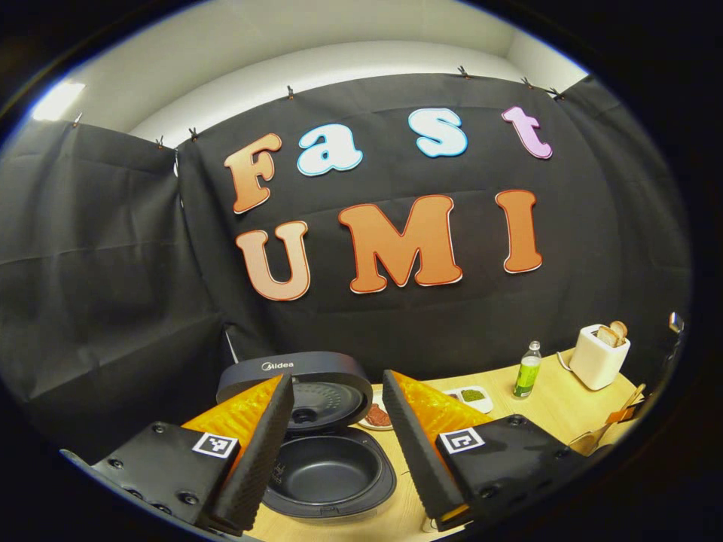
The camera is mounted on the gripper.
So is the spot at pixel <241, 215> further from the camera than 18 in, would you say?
Yes
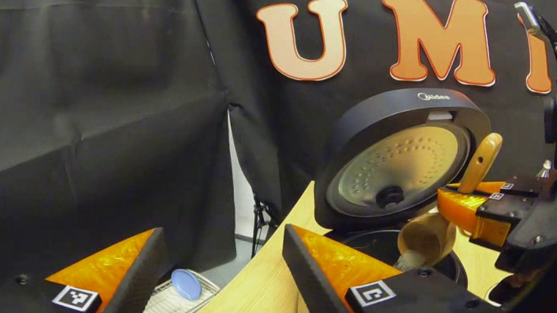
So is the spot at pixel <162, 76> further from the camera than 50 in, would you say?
No
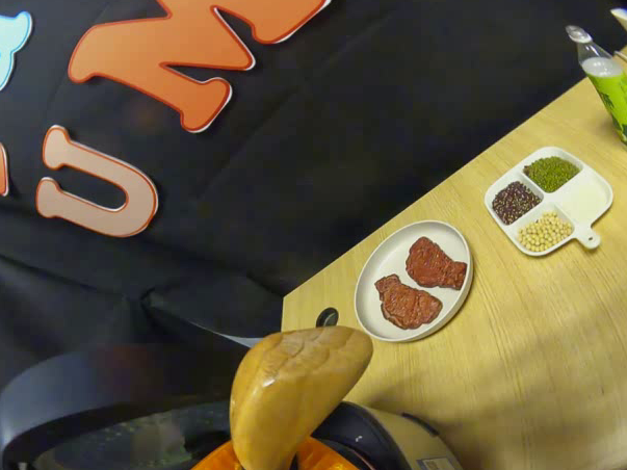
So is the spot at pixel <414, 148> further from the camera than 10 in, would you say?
Yes
